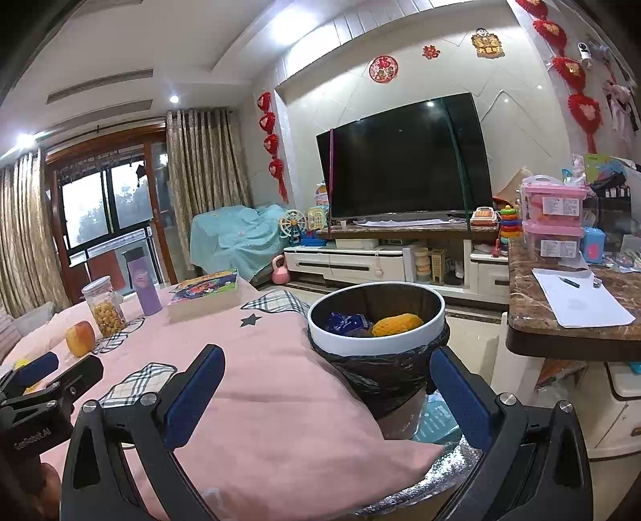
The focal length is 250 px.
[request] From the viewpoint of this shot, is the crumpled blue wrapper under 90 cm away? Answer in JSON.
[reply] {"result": true}
